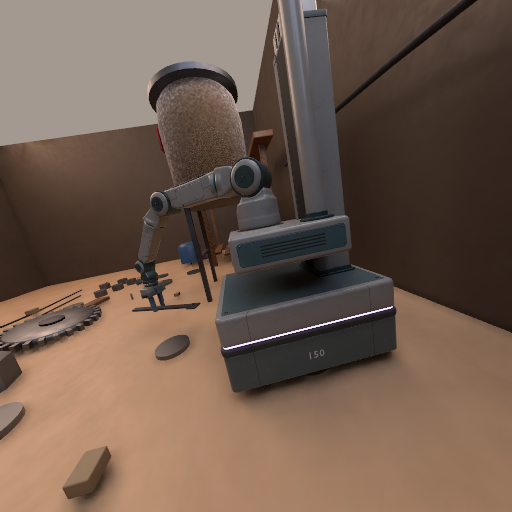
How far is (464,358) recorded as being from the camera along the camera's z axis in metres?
0.52

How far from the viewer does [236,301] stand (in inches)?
21.74

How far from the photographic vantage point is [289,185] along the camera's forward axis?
87.74 inches

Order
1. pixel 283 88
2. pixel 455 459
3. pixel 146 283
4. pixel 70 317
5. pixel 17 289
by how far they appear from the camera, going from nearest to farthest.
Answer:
pixel 455 459
pixel 283 88
pixel 146 283
pixel 70 317
pixel 17 289

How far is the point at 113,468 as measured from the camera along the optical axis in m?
0.42

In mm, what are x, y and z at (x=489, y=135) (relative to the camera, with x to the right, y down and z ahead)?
(653, -337, 527)

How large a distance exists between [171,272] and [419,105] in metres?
2.57

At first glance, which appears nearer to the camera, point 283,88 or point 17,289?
point 283,88

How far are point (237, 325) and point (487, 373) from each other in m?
0.63

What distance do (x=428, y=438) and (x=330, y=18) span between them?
69.98 inches

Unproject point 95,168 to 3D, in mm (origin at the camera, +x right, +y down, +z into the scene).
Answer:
(-2674, -1458, 3142)

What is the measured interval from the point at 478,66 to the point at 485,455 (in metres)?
0.92

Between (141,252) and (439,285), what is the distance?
4.167ft

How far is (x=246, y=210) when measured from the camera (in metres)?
0.58

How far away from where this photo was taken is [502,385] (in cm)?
43.2

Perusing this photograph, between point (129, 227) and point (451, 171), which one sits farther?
point (129, 227)

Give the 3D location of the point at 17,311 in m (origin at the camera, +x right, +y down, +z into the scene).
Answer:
(-2.498, 0.581, 1.975)

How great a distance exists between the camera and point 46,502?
0.38 meters

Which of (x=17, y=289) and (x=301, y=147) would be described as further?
(x=17, y=289)

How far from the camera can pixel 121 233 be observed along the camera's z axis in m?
3.36

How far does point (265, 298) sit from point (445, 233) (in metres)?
0.71

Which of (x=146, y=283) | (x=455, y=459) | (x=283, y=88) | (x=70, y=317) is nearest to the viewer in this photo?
(x=455, y=459)

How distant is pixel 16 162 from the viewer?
3.00 metres
